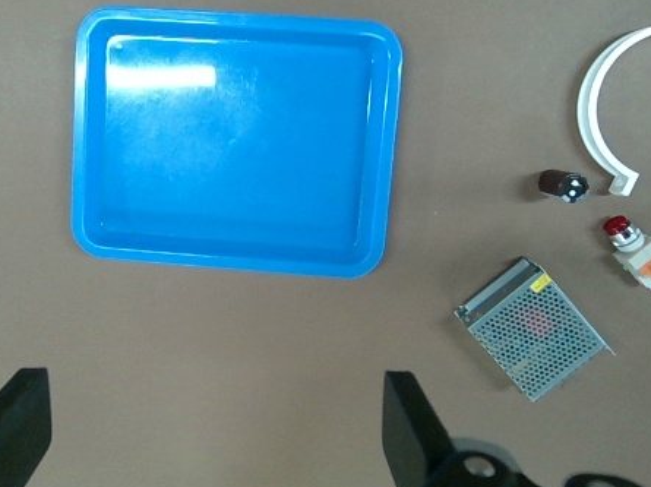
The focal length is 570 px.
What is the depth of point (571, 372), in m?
0.59
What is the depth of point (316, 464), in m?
0.66
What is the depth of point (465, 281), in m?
0.62
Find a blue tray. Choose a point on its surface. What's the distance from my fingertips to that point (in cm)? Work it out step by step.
Where the fingertips would meet: pixel (216, 402), depth ~ 16.4 cm
Blue tray: pixel (236, 133), depth ~ 61.5 cm
Forward = object depth - fingertip depth = 61.5 - 16.4 = 45.1 cm
Right of the fingertips ~ -0.7 cm
Down from the fingertips ~ -12.1 cm
Straight-line distance = sqrt(forward**2 + right**2 + down**2) = sqrt(45.1**2 + (-0.7)**2 + (-12.1)**2) = 46.7 cm
